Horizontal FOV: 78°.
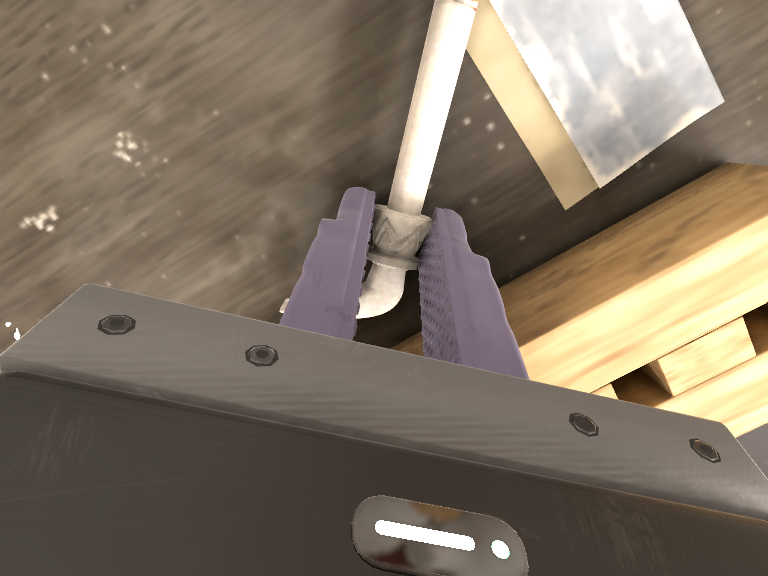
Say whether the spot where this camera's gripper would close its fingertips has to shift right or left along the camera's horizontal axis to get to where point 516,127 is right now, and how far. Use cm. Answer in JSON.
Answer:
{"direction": "right", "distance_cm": 4.8}

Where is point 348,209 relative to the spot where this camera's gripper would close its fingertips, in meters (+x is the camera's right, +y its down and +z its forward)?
(-0.017, -0.002, -0.029)

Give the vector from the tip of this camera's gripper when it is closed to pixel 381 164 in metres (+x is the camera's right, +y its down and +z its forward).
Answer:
(-0.006, -0.027, 0.009)

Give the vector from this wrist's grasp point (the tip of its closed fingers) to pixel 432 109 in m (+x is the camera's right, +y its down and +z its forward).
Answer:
(0.011, -0.037, -0.025)

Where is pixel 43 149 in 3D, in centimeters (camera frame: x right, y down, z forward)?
(-13.4, -5.4, 18.5)

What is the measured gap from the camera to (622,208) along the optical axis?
0.203 meters

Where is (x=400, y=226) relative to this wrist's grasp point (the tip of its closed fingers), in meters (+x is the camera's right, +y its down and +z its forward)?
(0.001, 0.002, -0.017)

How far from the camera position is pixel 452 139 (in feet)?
0.626

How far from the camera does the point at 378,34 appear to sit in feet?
0.582

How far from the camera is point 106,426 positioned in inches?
2.04

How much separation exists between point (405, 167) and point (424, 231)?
0.024 meters

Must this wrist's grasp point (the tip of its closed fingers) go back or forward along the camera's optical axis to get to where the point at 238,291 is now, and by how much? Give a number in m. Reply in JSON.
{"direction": "forward", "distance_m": 0.023}

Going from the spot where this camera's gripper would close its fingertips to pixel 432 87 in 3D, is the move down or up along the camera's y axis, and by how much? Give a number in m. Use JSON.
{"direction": "up", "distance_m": 0.043}

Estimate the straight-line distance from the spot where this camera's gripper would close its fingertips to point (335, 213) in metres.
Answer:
0.030

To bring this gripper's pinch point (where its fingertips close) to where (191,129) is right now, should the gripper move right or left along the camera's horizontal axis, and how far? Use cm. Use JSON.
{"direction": "left", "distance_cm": 8.1}

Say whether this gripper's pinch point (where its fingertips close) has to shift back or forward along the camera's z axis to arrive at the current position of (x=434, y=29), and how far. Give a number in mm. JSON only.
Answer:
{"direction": "back", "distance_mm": 30}

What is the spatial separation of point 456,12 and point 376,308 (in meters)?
0.103

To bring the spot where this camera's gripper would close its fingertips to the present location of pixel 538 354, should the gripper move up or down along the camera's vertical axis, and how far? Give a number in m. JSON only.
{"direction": "down", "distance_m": 0.047}

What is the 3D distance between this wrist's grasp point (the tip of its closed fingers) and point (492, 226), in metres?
0.046
